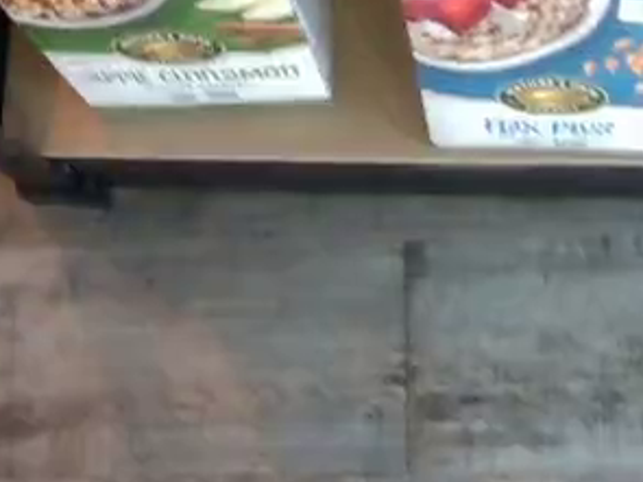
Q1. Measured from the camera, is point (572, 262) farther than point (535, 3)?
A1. Yep.

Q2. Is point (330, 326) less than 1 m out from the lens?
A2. Yep.

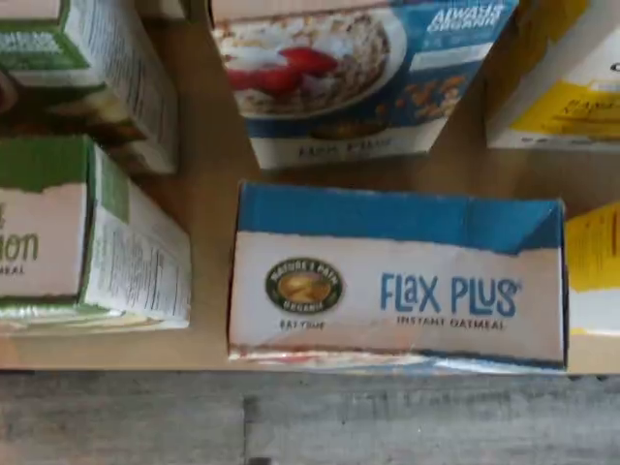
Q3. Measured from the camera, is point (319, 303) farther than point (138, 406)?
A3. Nope.

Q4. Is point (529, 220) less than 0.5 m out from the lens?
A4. Yep.

